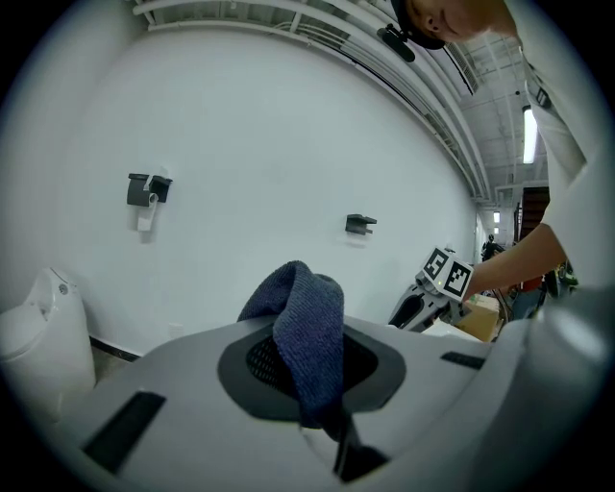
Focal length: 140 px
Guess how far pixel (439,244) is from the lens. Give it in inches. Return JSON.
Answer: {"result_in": 56.8}
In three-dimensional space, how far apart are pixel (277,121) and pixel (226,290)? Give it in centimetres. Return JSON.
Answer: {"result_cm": 92.3}
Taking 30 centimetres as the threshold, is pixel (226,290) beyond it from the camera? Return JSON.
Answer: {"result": true}
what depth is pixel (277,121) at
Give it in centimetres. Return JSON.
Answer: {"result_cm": 64.4}
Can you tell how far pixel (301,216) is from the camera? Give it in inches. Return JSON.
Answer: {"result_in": 29.4}
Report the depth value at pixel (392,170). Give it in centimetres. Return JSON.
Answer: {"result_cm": 99.6}
